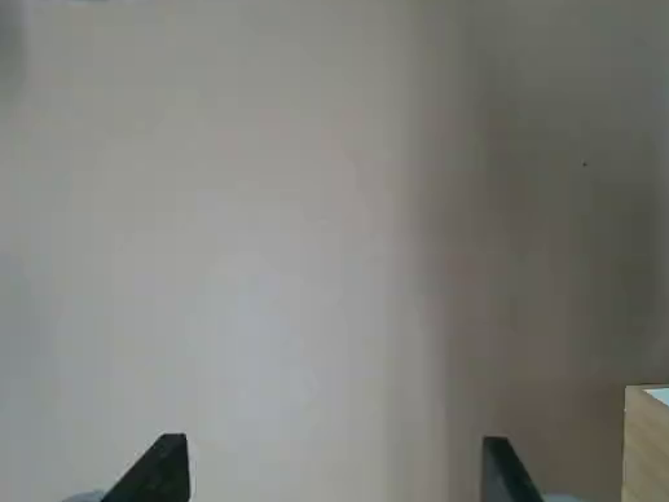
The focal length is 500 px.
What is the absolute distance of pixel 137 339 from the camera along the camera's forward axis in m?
0.60

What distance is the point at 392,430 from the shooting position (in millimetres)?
586

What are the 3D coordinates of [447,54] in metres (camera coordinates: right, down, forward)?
(0.122, -0.211, 0.547)

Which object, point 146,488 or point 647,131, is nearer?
point 146,488

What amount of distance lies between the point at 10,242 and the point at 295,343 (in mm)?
346

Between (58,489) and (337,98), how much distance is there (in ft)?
1.90

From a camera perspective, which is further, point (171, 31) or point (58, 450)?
point (58, 450)

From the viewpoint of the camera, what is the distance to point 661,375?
22.01 inches

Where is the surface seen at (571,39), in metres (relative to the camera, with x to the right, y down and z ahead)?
(0.255, -0.228, 0.537)

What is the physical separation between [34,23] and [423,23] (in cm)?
42.0

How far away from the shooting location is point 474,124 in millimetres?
551

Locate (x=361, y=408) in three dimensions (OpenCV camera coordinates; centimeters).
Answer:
(3.2, 18.7, 58.6)

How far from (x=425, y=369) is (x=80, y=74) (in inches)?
19.95

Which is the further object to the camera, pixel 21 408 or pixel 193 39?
pixel 21 408

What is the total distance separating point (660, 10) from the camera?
1.733ft

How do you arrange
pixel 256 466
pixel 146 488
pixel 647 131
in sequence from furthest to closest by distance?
1. pixel 256 466
2. pixel 647 131
3. pixel 146 488

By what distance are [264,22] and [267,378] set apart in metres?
0.40

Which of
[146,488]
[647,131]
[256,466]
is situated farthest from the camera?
[256,466]

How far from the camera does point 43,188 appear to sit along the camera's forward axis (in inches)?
23.18

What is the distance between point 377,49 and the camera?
1.811 ft

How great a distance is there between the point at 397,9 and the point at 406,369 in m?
0.40

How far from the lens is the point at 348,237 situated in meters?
0.57

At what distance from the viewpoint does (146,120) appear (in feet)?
1.89
